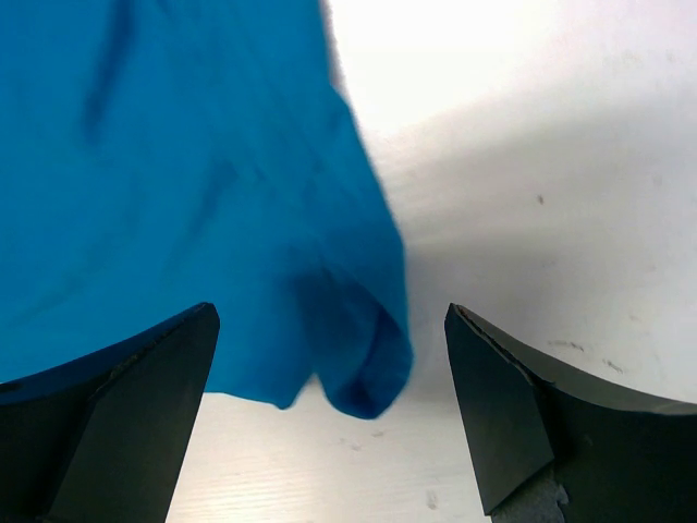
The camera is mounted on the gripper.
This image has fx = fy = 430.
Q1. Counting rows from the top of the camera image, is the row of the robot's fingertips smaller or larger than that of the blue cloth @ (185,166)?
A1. larger

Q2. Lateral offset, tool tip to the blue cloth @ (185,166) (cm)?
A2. left: 6.4 centimeters

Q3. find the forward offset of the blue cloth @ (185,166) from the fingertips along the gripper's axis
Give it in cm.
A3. around 6.6 centimeters

